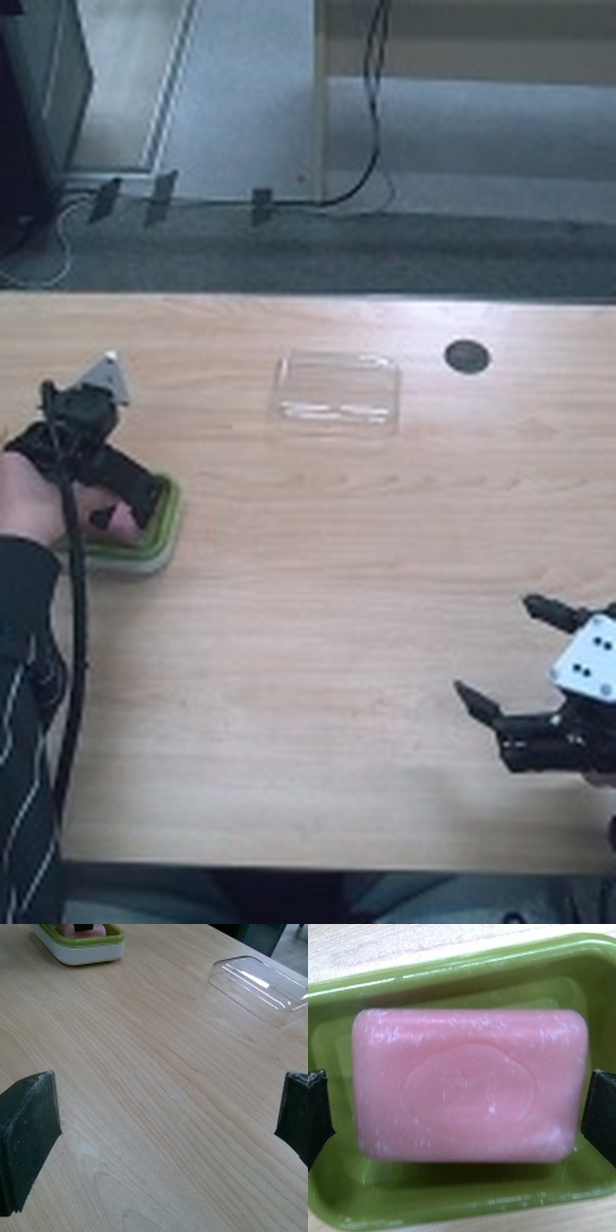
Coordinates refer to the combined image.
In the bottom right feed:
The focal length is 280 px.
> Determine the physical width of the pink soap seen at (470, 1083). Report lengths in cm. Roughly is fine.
5
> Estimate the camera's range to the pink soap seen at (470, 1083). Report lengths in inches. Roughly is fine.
3
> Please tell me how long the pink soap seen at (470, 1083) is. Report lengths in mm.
69
